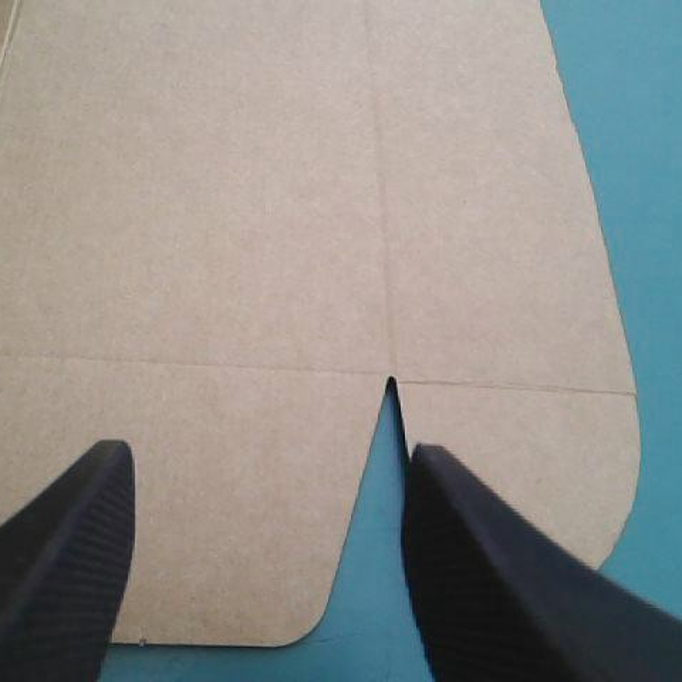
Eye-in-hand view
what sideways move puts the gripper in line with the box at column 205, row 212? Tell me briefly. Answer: Probably 1.1 inches to the left.
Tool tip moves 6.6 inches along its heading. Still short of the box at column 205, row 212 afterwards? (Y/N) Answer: Y
